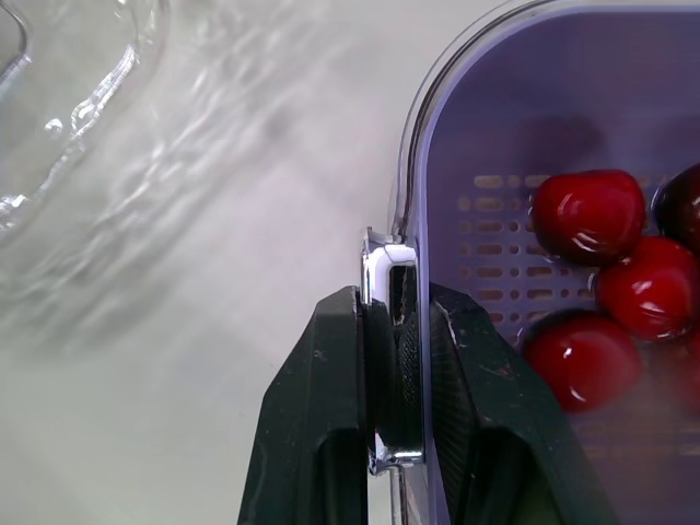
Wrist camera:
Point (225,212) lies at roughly 6.6 inches from the camera.
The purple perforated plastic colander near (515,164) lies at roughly 5.5 inches from the camera.
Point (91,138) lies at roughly 6.6 inches from the camera.
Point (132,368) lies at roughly 6.6 inches from the camera.
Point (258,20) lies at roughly 6.5 inches from the camera.
